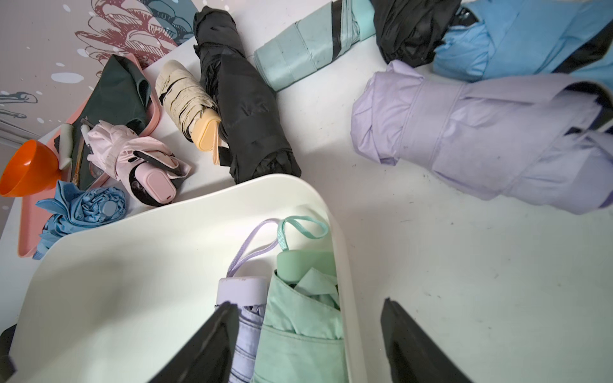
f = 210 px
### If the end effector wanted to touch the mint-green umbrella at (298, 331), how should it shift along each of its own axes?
0.007 m to the left / 0.061 m down / 0.029 m forward.

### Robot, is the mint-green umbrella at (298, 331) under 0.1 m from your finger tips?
Yes.

